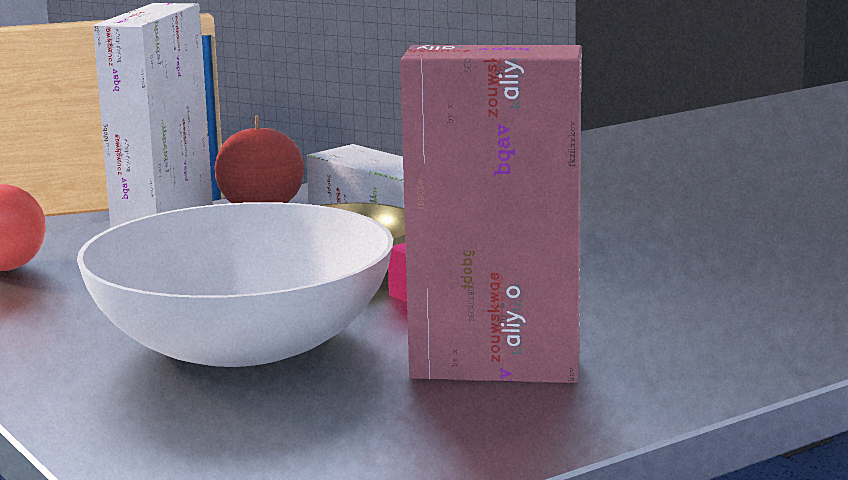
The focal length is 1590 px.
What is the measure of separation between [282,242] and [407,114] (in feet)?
0.64

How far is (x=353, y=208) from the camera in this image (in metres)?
1.09

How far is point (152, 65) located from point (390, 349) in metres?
0.28

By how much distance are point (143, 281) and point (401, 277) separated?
0.507 feet

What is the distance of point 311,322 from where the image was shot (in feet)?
2.74

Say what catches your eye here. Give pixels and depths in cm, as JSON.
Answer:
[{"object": "bowl", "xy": [237, 266], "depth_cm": 96.8}]

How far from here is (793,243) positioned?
1061 millimetres

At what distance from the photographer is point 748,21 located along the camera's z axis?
106.86 inches

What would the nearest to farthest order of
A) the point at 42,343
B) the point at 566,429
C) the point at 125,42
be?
the point at 566,429, the point at 42,343, the point at 125,42

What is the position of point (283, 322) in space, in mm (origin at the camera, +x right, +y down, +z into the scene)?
(-73, 43, 825)

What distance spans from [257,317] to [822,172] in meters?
0.58

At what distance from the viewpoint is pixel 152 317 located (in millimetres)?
824

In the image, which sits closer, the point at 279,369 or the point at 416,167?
the point at 416,167

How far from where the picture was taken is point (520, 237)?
818 mm

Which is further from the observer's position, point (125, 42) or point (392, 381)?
point (125, 42)

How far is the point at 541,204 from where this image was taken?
811 millimetres

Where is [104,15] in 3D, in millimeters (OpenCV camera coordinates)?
(-857, -602, 4264)

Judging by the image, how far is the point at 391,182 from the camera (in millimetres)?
1099
